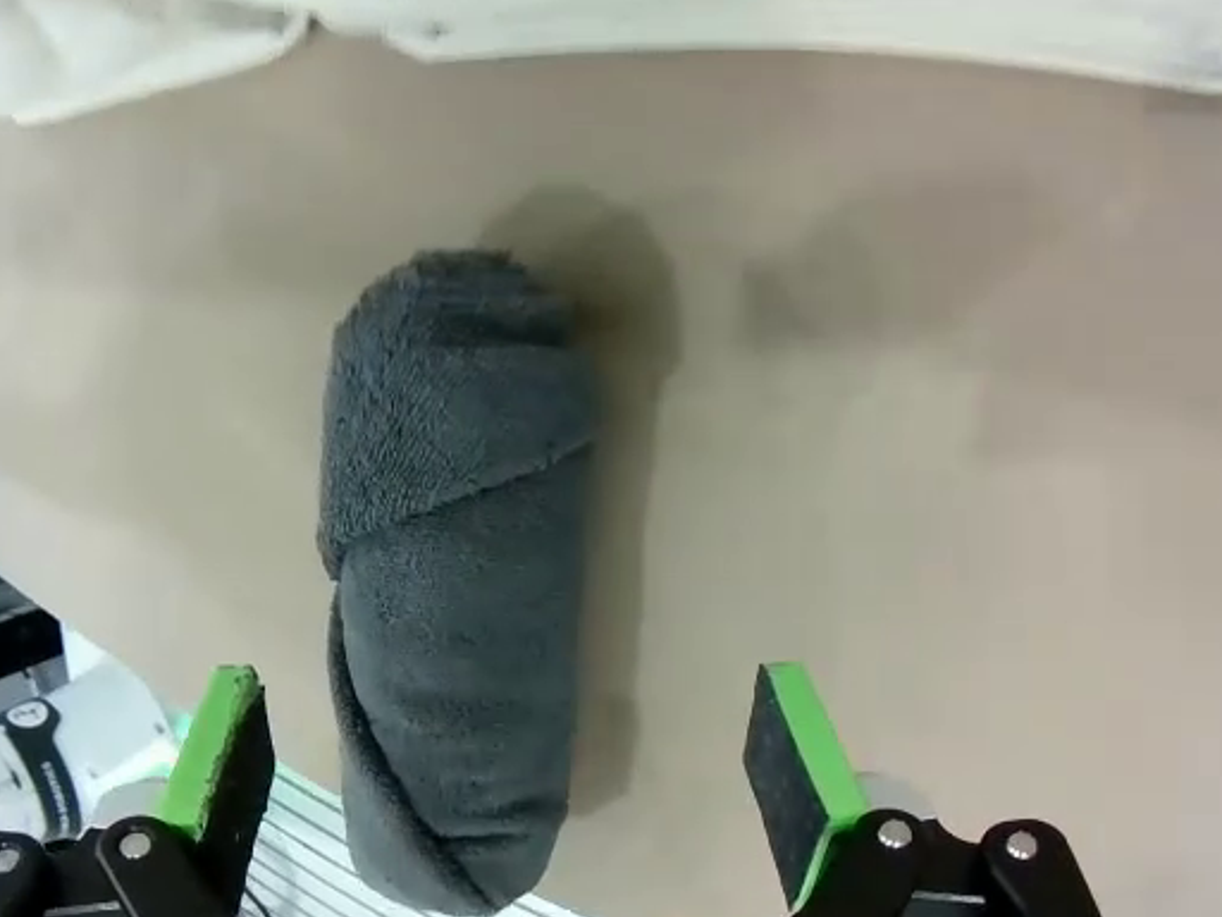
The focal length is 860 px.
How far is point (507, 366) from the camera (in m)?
0.210
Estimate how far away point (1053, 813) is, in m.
0.204
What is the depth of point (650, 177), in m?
0.238
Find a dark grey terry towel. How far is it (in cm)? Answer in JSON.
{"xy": [461, 390], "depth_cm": 20.8}
